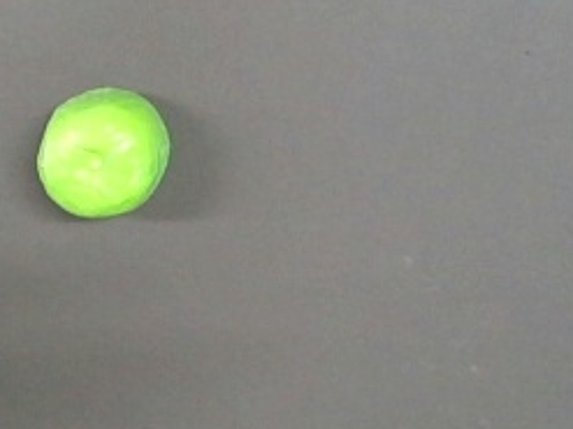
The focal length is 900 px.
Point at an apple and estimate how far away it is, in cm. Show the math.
Pixel: (105, 156)
Edges: (87, 219), (120, 89)
Size in the image = √((120 − 87)² + (219 − 89)²) = 134 px
Physical size ≈ 7.7 cm
Depth = focal length × physical size ÷ size in the image = 900 × 7.7 ÷ 134 = 51.7 cm
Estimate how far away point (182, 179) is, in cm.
56.0
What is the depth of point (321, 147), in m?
0.551
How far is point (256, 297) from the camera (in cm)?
57.2
